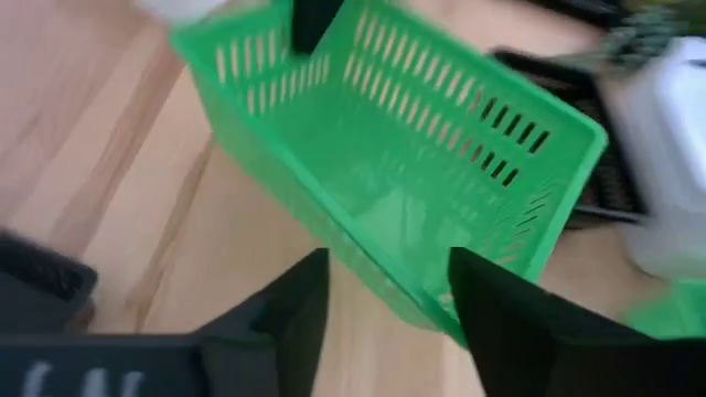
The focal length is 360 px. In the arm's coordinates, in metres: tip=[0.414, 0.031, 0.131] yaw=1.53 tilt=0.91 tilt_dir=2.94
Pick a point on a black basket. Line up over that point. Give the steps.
Black basket: pixel (599, 210)
Where the gripper would land: (385, 266)
Gap right in the image ≈ 0.183 m
Gap up in the image ≈ 0.085 m
Image right, in the arm's axes = (cos(yaw), sin(yaw)) = (cos(1.53), sin(1.53)) = (0.041, 0.999)
Image up, in the arm's axes = (-sin(yaw), cos(yaw)) = (-0.999, 0.041)
Move = gap right × image right + gap up × image up = 0.183 × (0.041, 0.999) + 0.085 × (-0.999, 0.041) = (-0.077, 0.186) m
Target = tip + move = (0.414, 0.031) + (-0.077, 0.186) = (0.337, 0.217) m
Distance to move = √((-0.077)² + 0.186²) = 0.201 m
Lined up already (within 0.02 m)? 0.201 ≥ 0.02, so no
